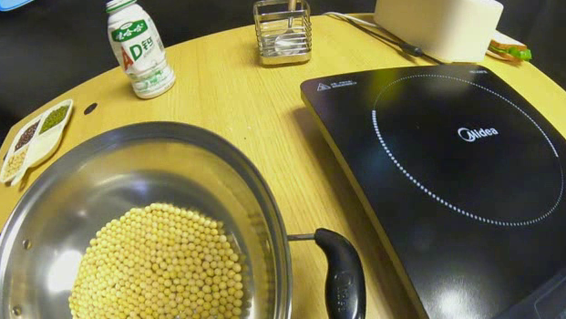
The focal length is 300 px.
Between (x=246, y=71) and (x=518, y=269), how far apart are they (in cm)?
42.8

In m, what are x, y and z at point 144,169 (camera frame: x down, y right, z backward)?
(0.004, -0.129, -0.253)

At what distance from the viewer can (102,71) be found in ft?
1.860

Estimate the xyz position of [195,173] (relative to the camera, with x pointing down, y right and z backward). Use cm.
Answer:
(1.1, -7.3, -23.7)

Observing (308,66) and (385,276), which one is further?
(308,66)

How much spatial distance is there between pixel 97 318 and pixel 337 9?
0.785 metres

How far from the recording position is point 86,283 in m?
0.210

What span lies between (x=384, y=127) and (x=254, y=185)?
0.401 ft

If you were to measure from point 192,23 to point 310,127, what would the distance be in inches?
19.60

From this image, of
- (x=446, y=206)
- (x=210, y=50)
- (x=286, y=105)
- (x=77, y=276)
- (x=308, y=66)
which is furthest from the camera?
(x=210, y=50)

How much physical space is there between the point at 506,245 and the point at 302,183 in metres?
0.184

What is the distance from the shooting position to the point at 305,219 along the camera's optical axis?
0.241m

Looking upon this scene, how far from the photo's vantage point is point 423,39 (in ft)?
1.281

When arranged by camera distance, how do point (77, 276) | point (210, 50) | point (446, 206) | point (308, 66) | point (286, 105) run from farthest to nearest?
1. point (210, 50)
2. point (308, 66)
3. point (286, 105)
4. point (77, 276)
5. point (446, 206)

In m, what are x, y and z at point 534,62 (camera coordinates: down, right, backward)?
(-0.381, 0.661, -0.555)

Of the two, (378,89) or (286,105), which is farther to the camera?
(286,105)

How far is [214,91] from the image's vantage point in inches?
15.67

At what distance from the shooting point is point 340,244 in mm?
130

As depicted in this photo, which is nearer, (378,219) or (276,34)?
(378,219)

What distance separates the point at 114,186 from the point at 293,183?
0.176 metres

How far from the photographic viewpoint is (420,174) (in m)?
0.199

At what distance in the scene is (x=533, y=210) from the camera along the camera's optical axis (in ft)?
0.543

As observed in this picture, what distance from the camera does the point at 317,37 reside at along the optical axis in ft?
1.607
